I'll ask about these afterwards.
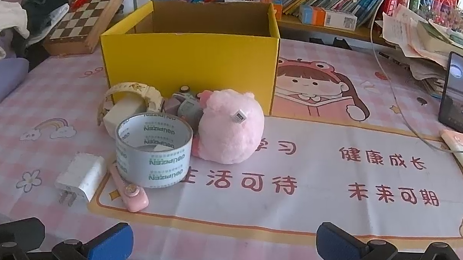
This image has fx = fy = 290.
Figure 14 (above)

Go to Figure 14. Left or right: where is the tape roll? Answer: left
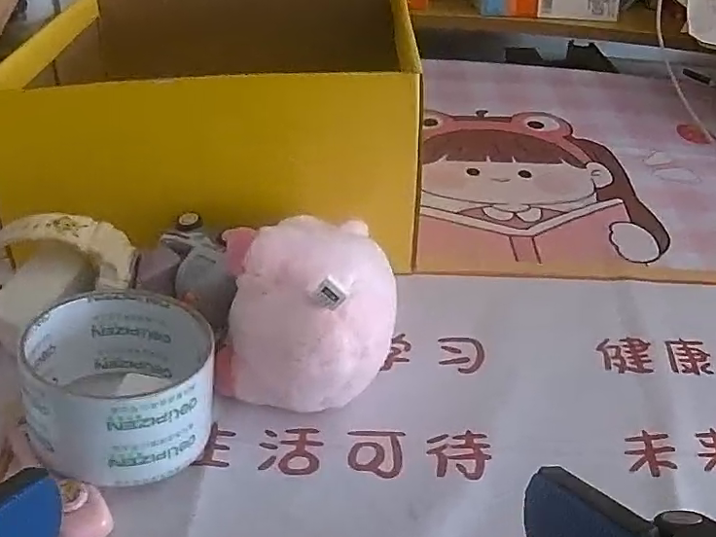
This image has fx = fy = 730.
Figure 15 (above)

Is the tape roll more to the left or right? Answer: left
